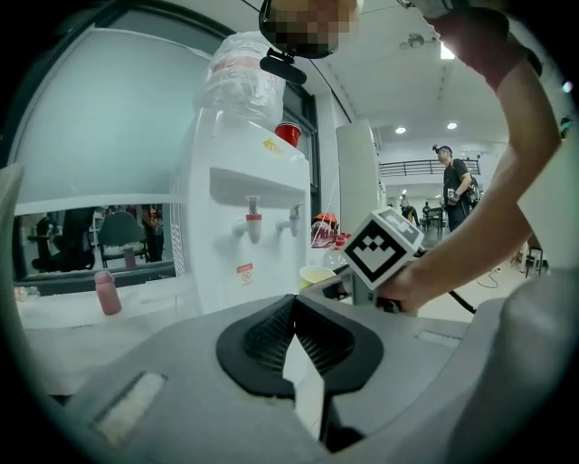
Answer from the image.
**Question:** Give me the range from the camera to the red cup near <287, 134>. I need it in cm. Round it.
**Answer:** 32 centimeters

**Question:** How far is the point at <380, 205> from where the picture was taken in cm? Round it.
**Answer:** 147 centimeters

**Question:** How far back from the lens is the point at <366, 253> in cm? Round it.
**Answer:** 14 centimeters

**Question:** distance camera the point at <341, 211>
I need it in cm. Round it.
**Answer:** 151 centimeters

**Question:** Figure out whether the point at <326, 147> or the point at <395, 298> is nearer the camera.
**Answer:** the point at <395, 298>

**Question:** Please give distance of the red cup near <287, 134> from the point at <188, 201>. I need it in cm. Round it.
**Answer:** 30 centimeters

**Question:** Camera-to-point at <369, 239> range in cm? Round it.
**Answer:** 14 centimeters

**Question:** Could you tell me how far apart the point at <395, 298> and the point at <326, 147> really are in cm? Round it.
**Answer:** 186 centimeters

